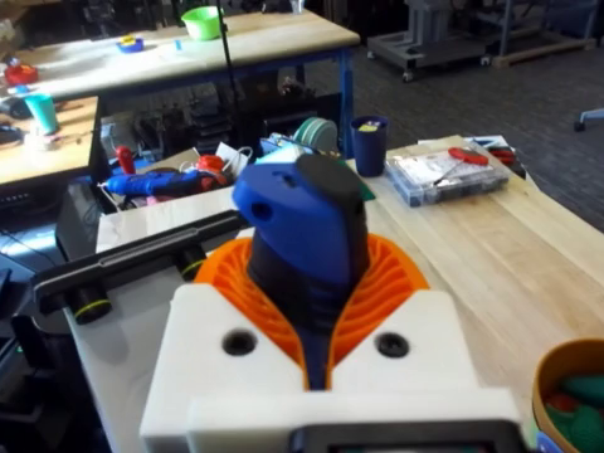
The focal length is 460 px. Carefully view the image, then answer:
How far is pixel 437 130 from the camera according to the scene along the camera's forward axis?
9.666 feet

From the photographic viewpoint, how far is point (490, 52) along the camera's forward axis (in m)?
3.953

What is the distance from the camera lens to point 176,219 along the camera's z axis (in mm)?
839

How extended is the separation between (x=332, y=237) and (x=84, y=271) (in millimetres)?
173

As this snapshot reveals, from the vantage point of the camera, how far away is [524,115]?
301.2cm

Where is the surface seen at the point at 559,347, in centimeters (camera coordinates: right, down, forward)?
(23.2, 11.0, 41.6)

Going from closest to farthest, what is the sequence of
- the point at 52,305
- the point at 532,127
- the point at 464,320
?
the point at 52,305, the point at 464,320, the point at 532,127

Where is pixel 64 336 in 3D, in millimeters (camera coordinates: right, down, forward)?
(-142, 66, 276)

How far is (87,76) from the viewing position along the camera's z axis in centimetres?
193.3

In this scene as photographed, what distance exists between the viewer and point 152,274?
284mm

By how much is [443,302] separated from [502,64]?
4.209 m

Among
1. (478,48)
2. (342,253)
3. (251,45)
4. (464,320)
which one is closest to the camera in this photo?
(342,253)

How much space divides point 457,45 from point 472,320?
393.1 centimetres

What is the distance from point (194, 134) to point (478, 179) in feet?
7.133

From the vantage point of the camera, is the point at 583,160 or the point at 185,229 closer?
the point at 185,229

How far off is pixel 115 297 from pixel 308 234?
177 mm

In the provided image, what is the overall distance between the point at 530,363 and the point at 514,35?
442.5 centimetres

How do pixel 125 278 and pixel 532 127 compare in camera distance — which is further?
pixel 532 127

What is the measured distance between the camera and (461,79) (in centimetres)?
362.9

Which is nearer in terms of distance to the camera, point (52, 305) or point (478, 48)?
point (52, 305)

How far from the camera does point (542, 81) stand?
3438 mm

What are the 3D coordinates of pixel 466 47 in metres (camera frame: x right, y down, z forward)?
(1.399, -1.531, 3.900)

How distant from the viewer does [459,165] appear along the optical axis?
838mm
